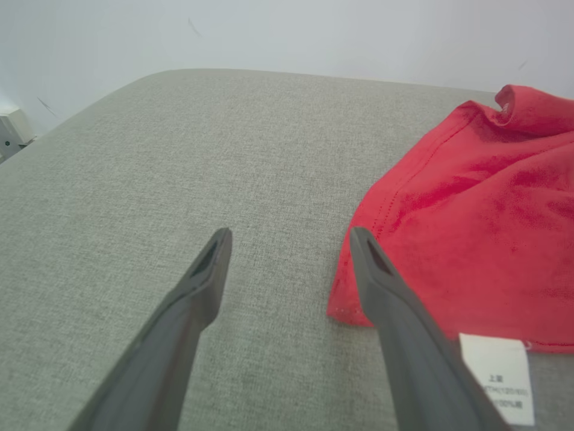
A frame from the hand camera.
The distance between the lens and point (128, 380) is 6 centimetres.
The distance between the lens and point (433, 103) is 30 centimetres.
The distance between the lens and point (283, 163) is 22 centimetres.
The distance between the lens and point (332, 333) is 14 centimetres.
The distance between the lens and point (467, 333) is 13 centimetres.
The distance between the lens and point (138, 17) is 56 centimetres.
